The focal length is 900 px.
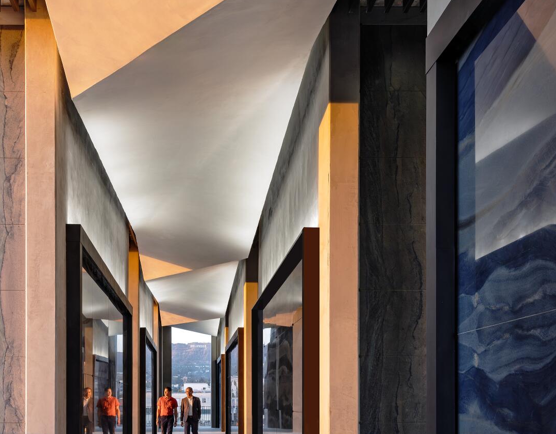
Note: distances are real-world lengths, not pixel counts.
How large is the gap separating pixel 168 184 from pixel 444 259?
12012 millimetres

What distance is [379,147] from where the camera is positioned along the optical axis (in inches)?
442

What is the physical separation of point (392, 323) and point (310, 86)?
11.2 feet

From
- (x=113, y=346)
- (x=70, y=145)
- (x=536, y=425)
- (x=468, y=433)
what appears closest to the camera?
(x=536, y=425)

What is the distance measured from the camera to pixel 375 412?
10.8 m

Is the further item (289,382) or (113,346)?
(113,346)

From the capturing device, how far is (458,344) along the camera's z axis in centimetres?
538

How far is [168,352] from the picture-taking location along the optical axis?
51.5m

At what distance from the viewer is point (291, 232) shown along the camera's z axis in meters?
14.3

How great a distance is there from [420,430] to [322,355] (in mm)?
1537

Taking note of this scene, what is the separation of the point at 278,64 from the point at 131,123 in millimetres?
2495

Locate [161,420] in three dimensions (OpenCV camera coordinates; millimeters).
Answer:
(-3117, 5446, 23710)

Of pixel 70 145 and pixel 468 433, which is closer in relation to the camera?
pixel 468 433

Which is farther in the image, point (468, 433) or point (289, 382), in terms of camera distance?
point (289, 382)

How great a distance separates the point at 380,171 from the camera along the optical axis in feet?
36.7

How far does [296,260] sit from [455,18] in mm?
7134

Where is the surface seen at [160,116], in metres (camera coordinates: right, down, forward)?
(-1.65, -1.41, 12.51)

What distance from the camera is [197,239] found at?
23.0m

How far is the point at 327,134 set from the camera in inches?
409

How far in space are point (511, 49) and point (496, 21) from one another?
318mm

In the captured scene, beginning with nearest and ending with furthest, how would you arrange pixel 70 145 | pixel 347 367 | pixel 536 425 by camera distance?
pixel 536 425 < pixel 347 367 < pixel 70 145

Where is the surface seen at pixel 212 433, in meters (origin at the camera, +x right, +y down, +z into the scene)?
(-3.19, 10.53, 43.33)

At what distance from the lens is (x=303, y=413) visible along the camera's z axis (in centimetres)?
1088
